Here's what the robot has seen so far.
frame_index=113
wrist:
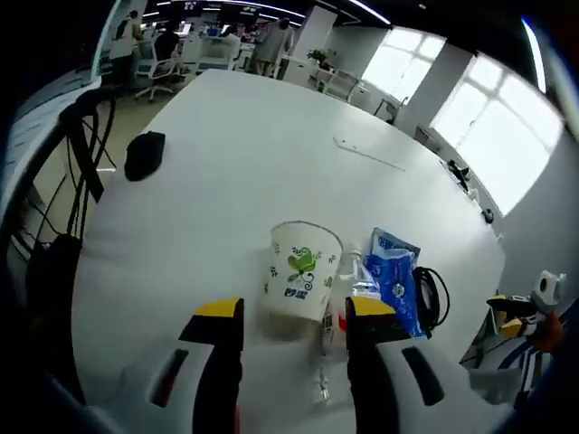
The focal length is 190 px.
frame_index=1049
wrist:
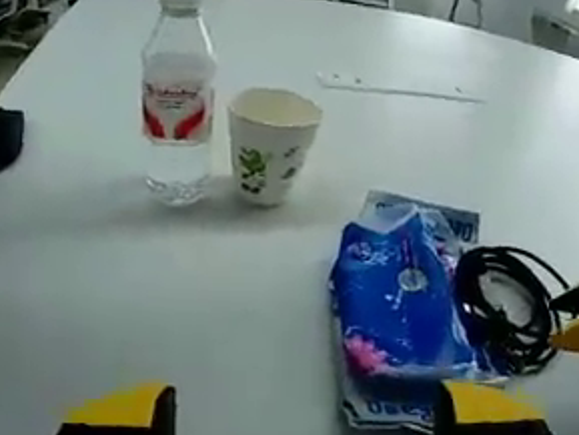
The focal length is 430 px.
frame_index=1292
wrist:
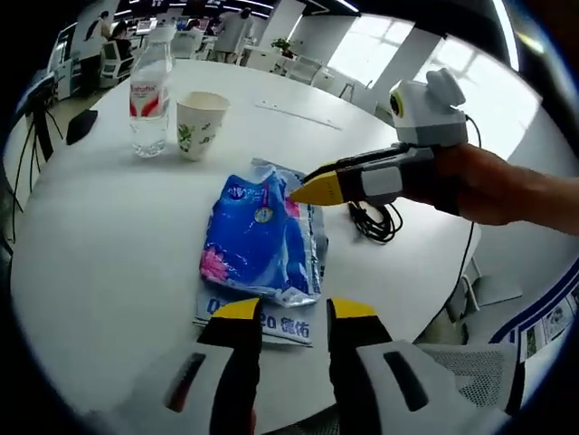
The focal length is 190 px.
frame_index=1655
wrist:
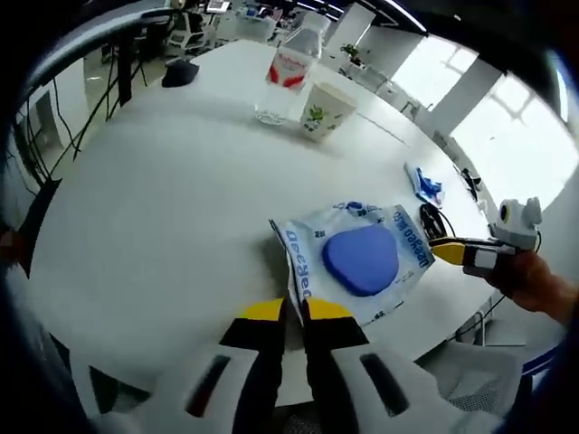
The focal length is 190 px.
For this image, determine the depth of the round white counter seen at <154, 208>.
13.1 cm
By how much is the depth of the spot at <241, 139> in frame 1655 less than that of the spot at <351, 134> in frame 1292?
36.1 cm
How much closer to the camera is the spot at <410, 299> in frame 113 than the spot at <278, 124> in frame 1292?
20.5 cm
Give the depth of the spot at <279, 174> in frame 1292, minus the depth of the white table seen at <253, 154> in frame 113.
-11.2 cm
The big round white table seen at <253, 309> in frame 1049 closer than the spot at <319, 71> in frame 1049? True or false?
true
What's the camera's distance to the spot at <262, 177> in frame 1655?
19.6 cm
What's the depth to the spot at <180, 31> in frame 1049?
25.1 cm
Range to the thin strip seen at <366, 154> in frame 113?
49.4 cm
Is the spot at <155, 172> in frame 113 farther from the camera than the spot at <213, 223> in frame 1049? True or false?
false
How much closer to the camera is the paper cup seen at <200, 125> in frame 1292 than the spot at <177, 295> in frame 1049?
8.6 cm
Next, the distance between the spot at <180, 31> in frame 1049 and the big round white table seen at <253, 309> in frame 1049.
18.8 cm
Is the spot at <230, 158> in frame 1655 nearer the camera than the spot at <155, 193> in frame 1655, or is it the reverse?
the spot at <155, 193> in frame 1655
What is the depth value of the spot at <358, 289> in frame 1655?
16.1 cm
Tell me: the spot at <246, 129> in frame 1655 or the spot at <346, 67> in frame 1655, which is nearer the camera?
the spot at <246, 129> in frame 1655
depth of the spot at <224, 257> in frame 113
18.6 cm
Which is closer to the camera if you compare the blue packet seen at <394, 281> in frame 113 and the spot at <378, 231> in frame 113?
the blue packet seen at <394, 281> in frame 113
